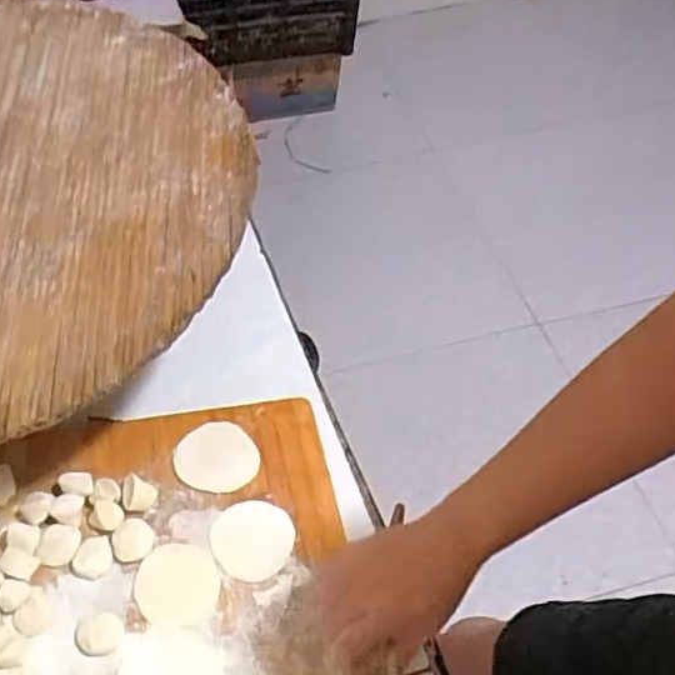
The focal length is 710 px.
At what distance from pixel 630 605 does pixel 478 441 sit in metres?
1.010

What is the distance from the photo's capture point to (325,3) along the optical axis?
1.960 m

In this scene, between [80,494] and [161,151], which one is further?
[161,151]

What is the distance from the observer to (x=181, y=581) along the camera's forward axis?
536 mm

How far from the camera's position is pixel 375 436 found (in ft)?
5.158

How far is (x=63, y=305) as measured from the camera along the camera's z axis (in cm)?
51.1

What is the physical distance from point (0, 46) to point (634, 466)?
25.99 inches

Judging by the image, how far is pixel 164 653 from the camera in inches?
19.71

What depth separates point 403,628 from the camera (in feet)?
1.564

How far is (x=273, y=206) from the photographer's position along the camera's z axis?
202.4cm

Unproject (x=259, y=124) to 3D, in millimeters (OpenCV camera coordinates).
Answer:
(-225, -560, 2031)

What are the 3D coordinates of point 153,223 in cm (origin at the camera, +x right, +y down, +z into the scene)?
(-15.0, -8.9, 57.8)

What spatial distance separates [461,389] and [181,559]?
1154 millimetres

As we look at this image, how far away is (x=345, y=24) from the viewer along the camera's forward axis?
2039 millimetres

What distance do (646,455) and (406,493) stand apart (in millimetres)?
1081

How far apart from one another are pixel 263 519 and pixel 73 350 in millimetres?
210

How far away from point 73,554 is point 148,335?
7.61 inches

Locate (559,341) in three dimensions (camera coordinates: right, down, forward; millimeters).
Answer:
(482, 24, 1700)

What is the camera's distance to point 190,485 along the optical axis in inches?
23.26
